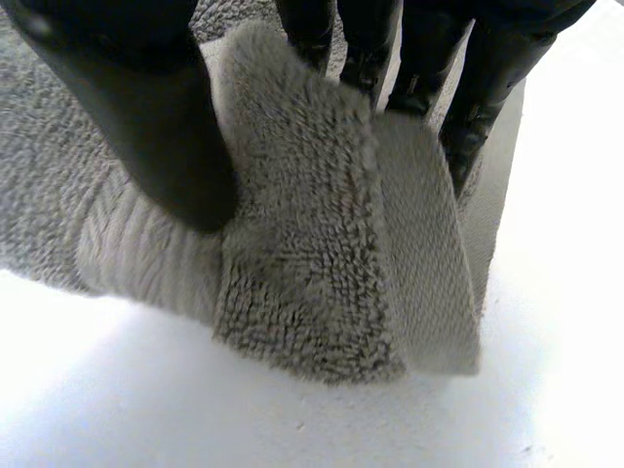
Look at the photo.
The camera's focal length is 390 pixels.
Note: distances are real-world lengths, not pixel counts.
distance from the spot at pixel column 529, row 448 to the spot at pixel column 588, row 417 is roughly 3 cm
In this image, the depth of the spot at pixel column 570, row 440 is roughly 13 cm.
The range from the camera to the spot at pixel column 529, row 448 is 12 cm.
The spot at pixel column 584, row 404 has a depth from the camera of 14 cm.
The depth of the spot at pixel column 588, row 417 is 13 cm.
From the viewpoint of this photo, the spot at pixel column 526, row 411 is 13 cm away.
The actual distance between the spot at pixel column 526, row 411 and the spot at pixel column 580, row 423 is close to 2 cm.
